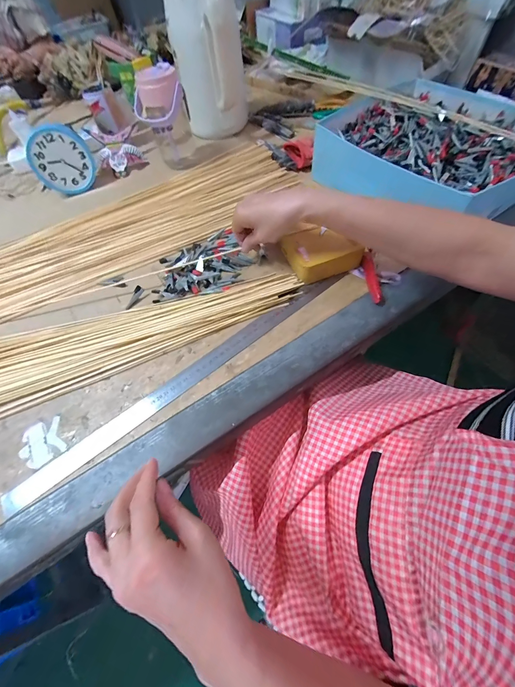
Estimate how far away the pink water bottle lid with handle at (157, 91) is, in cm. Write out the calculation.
Opposite edges: (160, 62), (159, 128)
True size: about 12.9 cm
Size in pixels = sqrt((160 - 159)^2 + (128 - 62)^2) = 66 px
Focal length: about 280 px
Depth = focal length * true size / size in pixels = 280 * 12.9 / 66 = 54.7 cm
